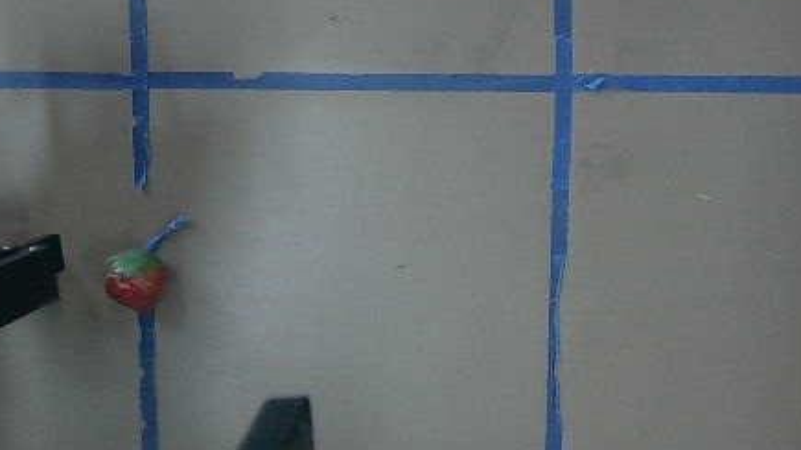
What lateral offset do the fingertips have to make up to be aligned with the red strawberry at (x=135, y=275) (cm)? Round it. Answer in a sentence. To line the gripper up with the red strawberry at (x=135, y=275), it needs to move 22 cm to the left.
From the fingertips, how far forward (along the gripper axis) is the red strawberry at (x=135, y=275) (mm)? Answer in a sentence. The remaining forward travel before the fingers are even with the red strawberry at (x=135, y=275) is 309 mm.
